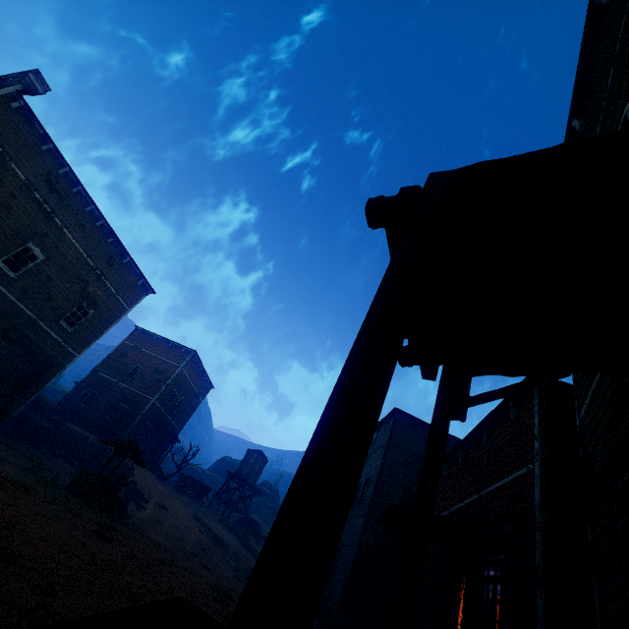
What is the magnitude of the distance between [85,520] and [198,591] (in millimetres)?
3288

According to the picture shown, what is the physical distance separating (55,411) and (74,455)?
7.91 m

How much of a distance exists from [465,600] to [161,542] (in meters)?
11.7

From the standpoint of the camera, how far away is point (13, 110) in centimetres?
1410

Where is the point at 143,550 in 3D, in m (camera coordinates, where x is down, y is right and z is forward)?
(6.23, -4.49, 8.29)

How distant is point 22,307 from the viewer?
15.8 meters

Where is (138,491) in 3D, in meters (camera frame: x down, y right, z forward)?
(10.61, -10.55, 18.81)

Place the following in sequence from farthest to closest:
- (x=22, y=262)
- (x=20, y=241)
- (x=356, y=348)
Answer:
1. (x=22, y=262)
2. (x=20, y=241)
3. (x=356, y=348)

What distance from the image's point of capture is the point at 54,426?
2266 centimetres

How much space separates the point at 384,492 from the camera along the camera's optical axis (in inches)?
667

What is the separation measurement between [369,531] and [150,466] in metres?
22.8

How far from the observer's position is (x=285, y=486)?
250 ft

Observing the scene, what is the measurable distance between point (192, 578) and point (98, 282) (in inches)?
665

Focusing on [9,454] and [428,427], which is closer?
[9,454]

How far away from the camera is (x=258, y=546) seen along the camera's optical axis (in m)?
27.6

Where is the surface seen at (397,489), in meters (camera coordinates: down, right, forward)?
(9.56, 4.53, 17.14)

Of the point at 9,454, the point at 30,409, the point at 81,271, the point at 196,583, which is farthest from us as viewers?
the point at 30,409

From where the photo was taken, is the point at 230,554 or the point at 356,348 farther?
the point at 230,554

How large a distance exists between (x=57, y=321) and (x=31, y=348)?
68.4 inches

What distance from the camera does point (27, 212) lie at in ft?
50.0

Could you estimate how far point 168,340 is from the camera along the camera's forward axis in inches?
1358

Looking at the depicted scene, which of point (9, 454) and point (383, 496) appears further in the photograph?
point (383, 496)

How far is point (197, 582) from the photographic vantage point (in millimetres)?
8250
